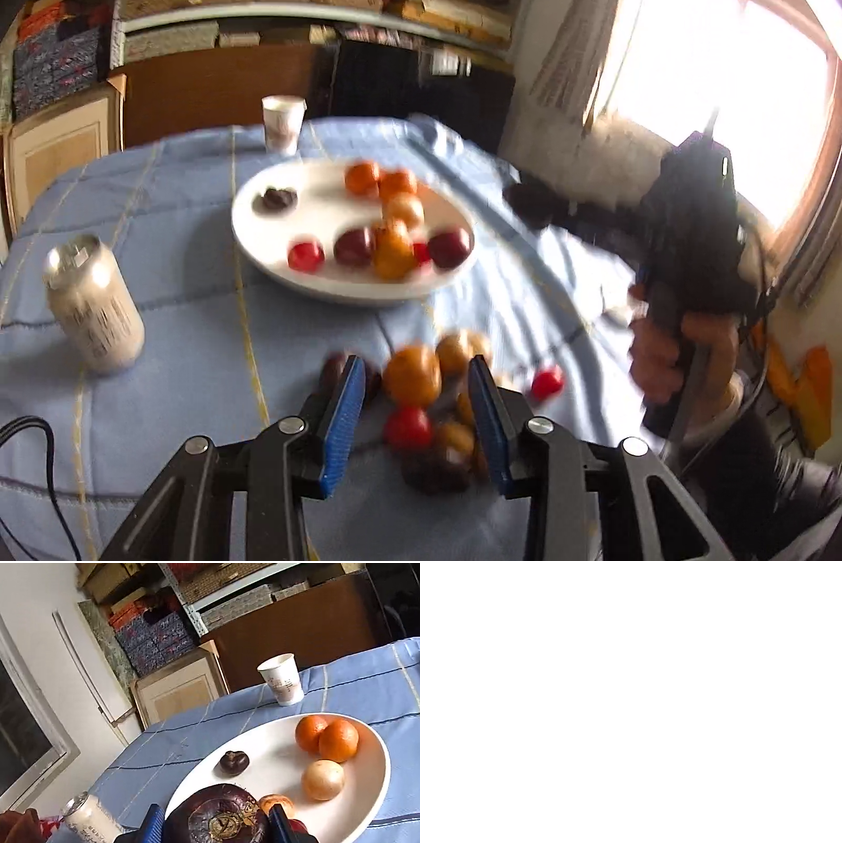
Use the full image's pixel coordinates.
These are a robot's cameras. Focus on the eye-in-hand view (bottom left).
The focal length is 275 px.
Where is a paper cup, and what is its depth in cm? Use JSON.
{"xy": [280, 681], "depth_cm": 48.4}
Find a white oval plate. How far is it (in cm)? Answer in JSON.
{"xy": [362, 817], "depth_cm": 19.2}
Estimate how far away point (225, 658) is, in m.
1.415
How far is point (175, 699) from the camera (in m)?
1.580
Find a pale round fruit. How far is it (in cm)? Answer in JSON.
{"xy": [322, 780], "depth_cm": 24.7}
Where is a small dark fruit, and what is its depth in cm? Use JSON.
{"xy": [235, 762], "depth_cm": 36.6}
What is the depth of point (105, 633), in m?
1.637
